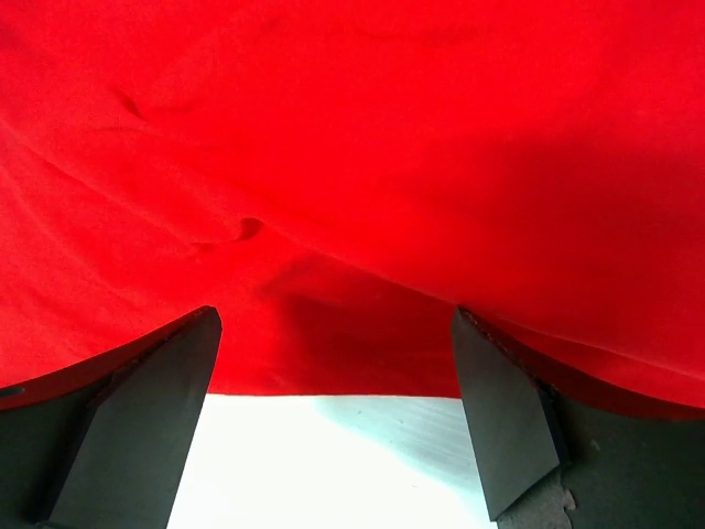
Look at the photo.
What distance separates the spot at 683,501 from the camera? Answer in a sentence. The z-distance from the camera to the spot at 683,501 is 0.052 meters.
Quick one: depth of the spot at 689,51? Answer in a sentence. The z-distance from the camera to the spot at 689,51 is 0.112 meters.
Camera-to-spot at 516,378 range? Answer in a sentence. The camera sees the spot at 516,378 at a depth of 0.094 meters.
Estimate the camera's range to the spot at 446,159. Answer in a sentence. Seen from the camera, the spot at 446,159 lies at a depth of 0.139 meters.
what is distance of the spot at 514,348 to the camera
Answer in a sentence. By my estimate, the spot at 514,348 is 0.105 meters from the camera.
From this vantage point, how far off is the spot at 402,81? Answer in a sentence. From the viewpoint of this photo, the spot at 402,81 is 0.134 meters away.
How far would I have to move to get from the spot at 689,51 to the spot at 590,414 in a straight line? Answer in a sentence. Between the spot at 689,51 and the spot at 590,414, the distance is 0.106 meters.
The spot at 590,414 is how far from the camera? Answer in a sentence. The spot at 590,414 lies at roughly 0.066 meters from the camera.
